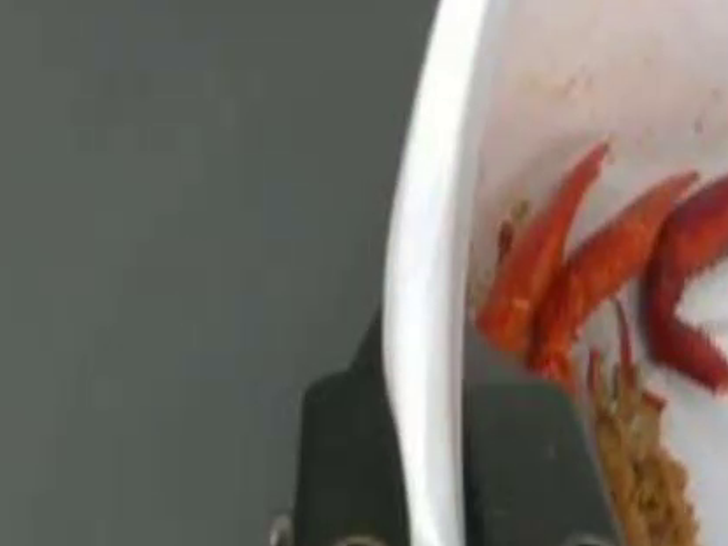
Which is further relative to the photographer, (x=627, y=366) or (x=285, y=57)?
(x=285, y=57)

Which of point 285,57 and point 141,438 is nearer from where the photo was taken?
point 141,438

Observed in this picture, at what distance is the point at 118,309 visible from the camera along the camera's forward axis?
0.191 m

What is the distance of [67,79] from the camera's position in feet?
0.693

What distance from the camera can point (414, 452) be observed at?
0.335 feet

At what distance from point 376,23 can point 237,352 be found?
8.2cm

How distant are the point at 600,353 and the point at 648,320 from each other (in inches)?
0.56

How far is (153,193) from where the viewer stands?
203 millimetres

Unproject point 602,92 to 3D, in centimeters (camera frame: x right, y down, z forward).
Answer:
(4.9, -2.8, 18.0)

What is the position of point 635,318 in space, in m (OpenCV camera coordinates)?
(0.062, 0.008, 0.196)

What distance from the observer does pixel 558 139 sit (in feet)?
0.585

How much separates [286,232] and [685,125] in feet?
0.303

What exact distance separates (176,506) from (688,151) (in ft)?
0.420

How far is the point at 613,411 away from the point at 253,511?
3.14 inches

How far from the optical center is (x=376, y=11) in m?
0.235

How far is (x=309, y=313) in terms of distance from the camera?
19.9 cm

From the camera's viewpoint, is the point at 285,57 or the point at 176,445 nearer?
the point at 176,445

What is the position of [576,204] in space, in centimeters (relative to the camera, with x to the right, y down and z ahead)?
(4.5, -1.1, 18.3)

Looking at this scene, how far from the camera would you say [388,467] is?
0.351 ft

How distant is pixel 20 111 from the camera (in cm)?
20.6
